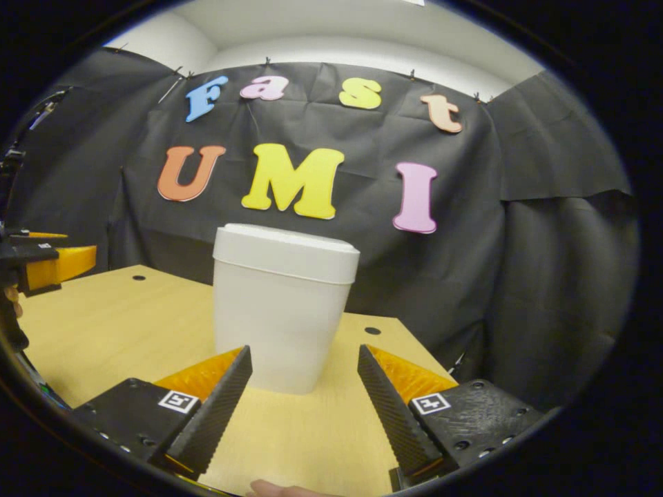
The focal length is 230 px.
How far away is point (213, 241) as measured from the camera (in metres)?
0.748

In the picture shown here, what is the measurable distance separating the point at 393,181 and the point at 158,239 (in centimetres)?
99.1

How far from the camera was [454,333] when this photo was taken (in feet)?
2.489

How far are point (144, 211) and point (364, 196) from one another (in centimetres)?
94.7

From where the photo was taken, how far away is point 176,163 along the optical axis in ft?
2.404

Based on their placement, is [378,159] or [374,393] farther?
[378,159]

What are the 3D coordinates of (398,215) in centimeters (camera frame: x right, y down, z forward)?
(24.0, -13.5, 75.3)

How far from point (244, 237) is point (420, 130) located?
0.890 meters

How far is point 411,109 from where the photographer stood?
0.760m

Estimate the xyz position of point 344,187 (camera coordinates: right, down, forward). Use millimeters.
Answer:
(49, -250, 772)

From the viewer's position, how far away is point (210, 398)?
0.213 ft

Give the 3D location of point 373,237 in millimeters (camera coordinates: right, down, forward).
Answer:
(147, -43, 766)

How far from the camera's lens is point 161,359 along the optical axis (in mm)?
277

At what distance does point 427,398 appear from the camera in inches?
2.58

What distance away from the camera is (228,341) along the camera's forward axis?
287mm

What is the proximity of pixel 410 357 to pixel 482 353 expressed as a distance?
18.97 inches

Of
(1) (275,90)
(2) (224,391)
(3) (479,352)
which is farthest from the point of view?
(1) (275,90)

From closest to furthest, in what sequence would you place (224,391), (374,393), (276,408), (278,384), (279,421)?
(224,391) → (374,393) → (279,421) → (276,408) → (278,384)

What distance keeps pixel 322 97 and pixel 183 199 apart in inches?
30.99

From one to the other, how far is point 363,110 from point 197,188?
792mm

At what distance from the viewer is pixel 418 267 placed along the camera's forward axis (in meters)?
0.771

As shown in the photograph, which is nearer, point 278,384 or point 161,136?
point 278,384
